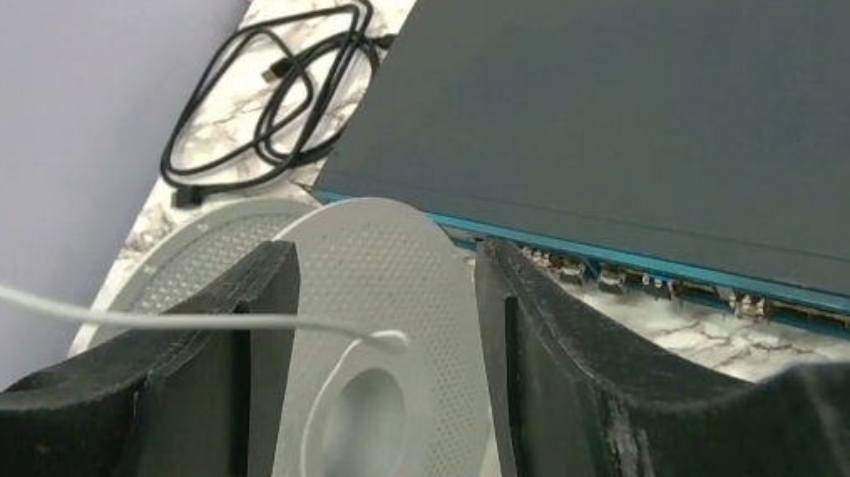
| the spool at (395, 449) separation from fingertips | 17.6 cm |
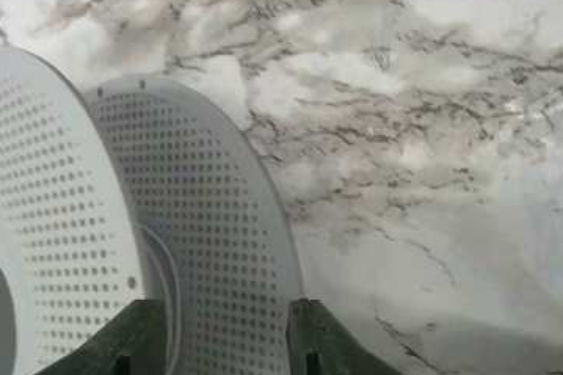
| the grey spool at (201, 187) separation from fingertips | 9.6 cm |
